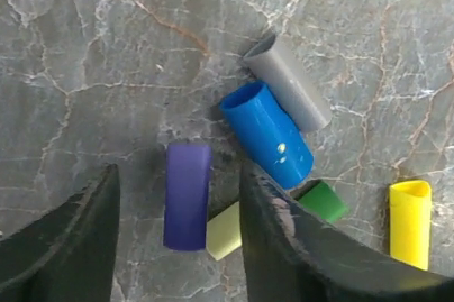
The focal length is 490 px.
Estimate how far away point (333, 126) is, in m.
0.15
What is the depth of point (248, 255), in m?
0.12
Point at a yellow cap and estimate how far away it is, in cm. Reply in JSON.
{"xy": [410, 194], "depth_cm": 15.7}
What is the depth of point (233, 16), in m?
0.14
